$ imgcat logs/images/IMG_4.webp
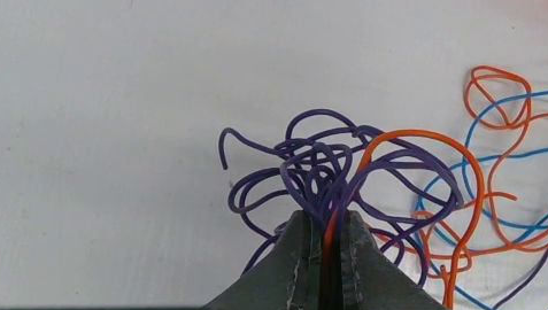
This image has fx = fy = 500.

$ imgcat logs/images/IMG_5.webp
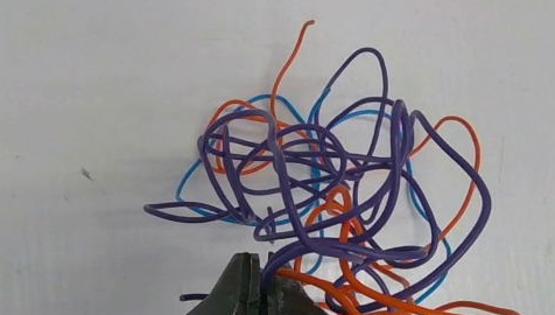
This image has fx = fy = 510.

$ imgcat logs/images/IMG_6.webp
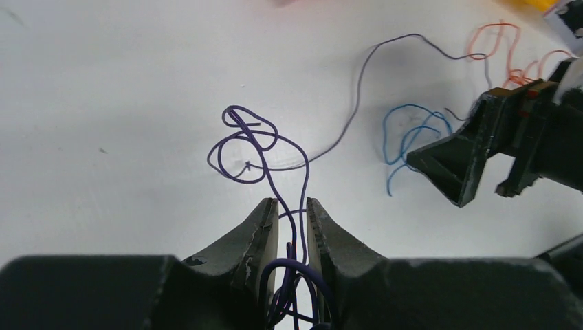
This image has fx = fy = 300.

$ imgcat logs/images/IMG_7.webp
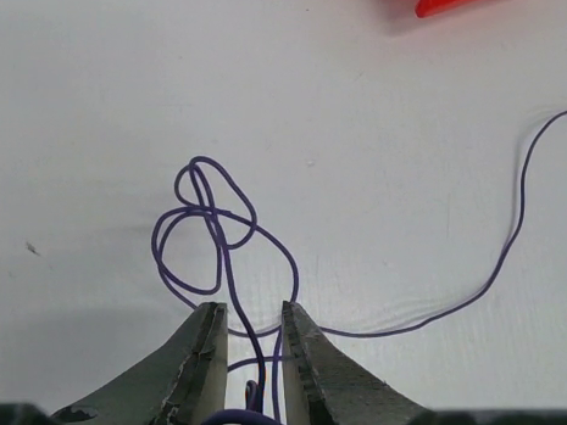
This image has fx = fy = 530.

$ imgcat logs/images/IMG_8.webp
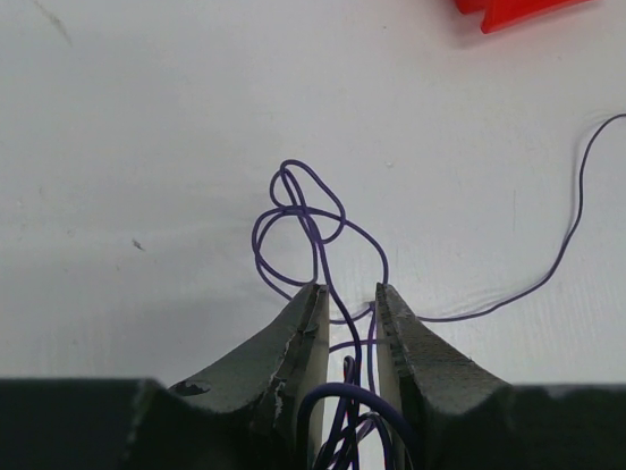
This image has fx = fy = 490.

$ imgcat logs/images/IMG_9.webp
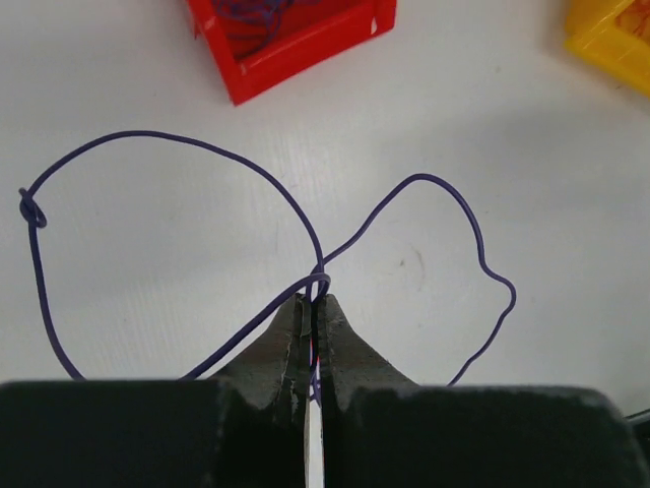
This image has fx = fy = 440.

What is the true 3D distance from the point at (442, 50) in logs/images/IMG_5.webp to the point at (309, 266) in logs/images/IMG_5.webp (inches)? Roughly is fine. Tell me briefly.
Approximately 5 inches.
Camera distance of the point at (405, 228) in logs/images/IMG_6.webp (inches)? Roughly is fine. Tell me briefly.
14 inches from the camera.
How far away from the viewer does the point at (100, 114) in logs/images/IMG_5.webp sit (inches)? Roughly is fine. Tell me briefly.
The camera is 9 inches from the point at (100, 114) in logs/images/IMG_5.webp.
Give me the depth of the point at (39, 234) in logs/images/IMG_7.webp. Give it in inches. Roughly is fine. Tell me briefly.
9 inches.
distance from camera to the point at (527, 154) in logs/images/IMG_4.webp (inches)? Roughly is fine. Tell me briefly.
Approximately 10 inches.
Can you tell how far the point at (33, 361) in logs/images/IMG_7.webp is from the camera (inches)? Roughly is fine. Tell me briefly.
8 inches from the camera.
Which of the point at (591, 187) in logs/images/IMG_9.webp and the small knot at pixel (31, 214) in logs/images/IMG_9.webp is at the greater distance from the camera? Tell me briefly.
The farther one is the point at (591, 187) in logs/images/IMG_9.webp.
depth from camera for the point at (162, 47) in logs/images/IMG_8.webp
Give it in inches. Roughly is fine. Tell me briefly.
The depth is 10 inches.
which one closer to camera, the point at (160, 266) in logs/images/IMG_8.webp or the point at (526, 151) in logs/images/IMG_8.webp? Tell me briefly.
It looks like the point at (160, 266) in logs/images/IMG_8.webp is nearer.
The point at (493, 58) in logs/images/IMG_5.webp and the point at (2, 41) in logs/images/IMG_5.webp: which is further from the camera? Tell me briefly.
Probably the point at (493, 58) in logs/images/IMG_5.webp.
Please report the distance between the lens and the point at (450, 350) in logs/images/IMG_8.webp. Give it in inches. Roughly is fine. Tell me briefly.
Maybe 4 inches.
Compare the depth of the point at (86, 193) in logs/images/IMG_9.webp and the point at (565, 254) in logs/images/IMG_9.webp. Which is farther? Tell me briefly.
The point at (565, 254) in logs/images/IMG_9.webp lies farther out.
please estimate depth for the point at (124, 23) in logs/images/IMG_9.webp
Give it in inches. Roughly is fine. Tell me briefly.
I'd say 11 inches.
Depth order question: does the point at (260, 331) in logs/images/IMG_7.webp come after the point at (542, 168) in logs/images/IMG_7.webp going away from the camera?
No
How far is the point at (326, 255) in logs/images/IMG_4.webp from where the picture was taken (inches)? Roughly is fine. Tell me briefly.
4 inches or so.
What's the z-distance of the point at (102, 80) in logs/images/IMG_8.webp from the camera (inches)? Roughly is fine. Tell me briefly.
I'd say 10 inches.
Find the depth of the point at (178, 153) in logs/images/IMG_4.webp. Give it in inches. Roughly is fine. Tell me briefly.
The point at (178, 153) in logs/images/IMG_4.webp sits about 10 inches away.
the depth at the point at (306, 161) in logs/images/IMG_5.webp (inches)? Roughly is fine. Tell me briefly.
About 10 inches.
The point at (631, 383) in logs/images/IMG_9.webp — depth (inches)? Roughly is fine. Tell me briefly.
Around 18 inches.
